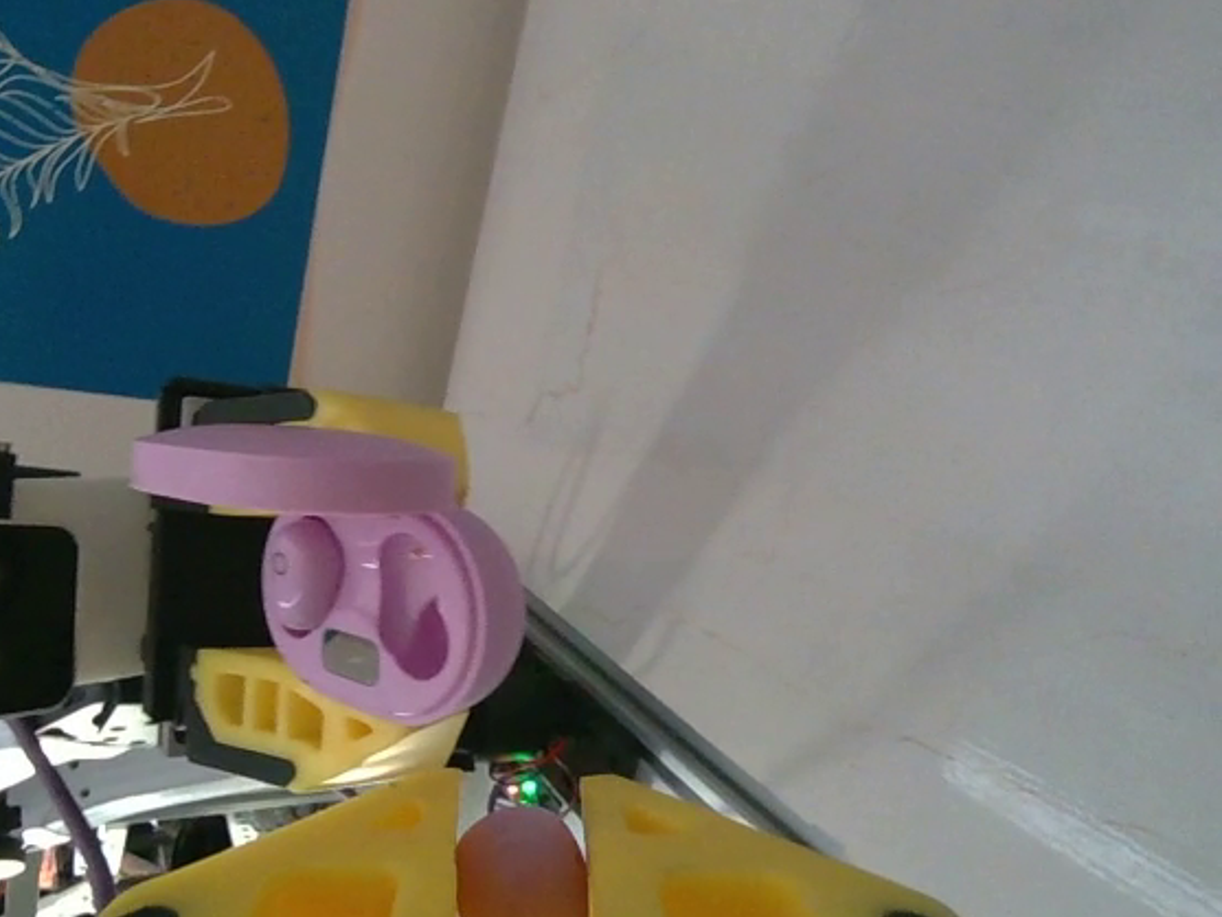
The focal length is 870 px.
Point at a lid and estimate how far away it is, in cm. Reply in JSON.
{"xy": [220, 466], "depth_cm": 12.3}
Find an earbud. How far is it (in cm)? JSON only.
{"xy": [303, 564], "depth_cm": 15.7}
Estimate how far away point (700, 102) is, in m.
0.508
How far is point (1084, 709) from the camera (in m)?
0.307
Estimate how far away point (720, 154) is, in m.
0.491
